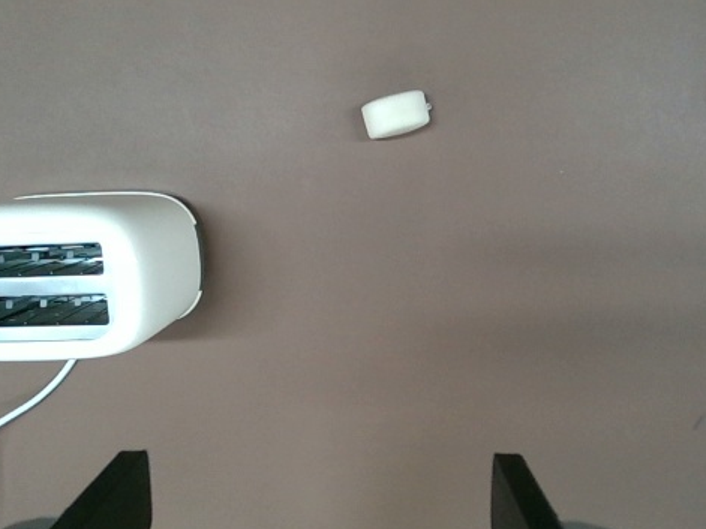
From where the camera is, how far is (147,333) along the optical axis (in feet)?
1.66

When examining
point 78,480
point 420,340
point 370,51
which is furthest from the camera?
point 78,480

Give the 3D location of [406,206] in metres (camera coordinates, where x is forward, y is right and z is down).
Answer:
(0.603, 0.056, -0.060)

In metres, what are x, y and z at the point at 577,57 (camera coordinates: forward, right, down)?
(0.574, 0.223, -0.205)

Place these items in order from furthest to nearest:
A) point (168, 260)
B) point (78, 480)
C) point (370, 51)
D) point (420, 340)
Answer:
point (78, 480), point (420, 340), point (370, 51), point (168, 260)

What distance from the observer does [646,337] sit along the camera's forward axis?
613mm

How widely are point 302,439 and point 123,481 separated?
0.53 meters

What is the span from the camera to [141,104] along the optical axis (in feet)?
1.96

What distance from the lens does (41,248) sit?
1.615 feet

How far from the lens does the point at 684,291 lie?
60.4 centimetres

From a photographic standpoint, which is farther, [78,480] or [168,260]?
[78,480]

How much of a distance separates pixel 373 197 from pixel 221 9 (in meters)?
0.24

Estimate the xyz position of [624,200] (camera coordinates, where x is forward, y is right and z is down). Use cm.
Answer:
(59.2, 27.9, -6.6)

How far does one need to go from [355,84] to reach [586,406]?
16.60 inches

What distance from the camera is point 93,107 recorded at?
0.60m

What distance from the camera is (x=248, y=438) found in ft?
2.12

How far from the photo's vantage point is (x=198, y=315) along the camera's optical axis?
2.062 feet

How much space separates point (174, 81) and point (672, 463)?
2.206ft

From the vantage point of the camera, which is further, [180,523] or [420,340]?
[180,523]

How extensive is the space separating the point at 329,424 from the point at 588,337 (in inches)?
11.64

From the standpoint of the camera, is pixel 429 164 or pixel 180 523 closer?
pixel 429 164

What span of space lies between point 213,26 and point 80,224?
0.25 m

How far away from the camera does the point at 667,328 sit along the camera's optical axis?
2.002ft
